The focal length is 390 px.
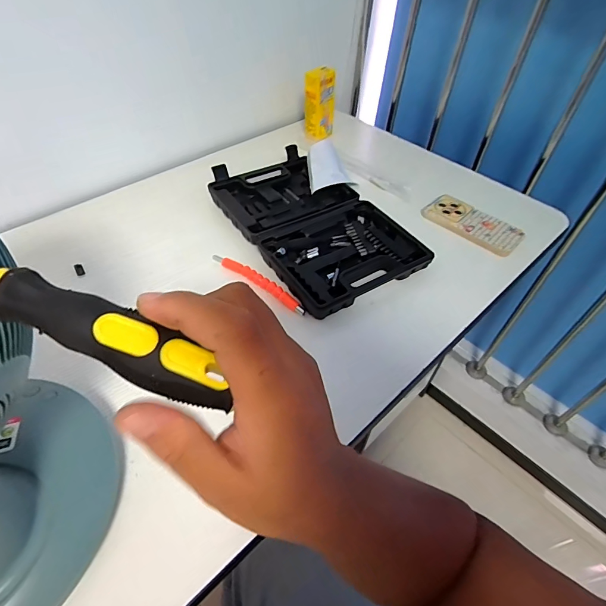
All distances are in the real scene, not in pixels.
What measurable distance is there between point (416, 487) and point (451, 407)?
3.613 feet

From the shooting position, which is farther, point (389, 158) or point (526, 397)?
point (526, 397)

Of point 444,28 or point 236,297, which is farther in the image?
point 444,28

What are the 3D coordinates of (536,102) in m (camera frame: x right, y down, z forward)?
(0.492, -0.423, 0.821)

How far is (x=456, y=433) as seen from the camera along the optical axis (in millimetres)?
1269

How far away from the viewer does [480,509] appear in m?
1.206

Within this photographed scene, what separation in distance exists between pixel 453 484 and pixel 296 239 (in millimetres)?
1054

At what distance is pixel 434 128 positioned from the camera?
3.101 feet

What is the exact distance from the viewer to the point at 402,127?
1.073m

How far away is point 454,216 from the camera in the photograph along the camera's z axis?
0.659m

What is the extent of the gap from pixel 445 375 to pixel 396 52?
94.6 cm

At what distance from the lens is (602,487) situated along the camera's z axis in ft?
3.462

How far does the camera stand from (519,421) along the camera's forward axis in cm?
116.0

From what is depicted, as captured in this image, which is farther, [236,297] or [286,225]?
[286,225]

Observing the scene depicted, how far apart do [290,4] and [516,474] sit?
4.553 feet

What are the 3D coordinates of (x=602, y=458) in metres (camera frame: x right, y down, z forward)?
(0.823, 0.426, 1.070)

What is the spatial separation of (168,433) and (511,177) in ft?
3.310

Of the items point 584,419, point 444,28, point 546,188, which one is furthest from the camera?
point 584,419

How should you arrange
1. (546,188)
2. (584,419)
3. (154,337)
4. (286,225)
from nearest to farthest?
(154,337)
(286,225)
(546,188)
(584,419)

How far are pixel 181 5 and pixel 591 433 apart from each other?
1476 millimetres

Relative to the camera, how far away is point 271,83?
2.783 feet

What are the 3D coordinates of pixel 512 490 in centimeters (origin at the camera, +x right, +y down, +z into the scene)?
(62.2, 55.5, 115.6)

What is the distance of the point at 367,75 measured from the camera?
1.048 metres
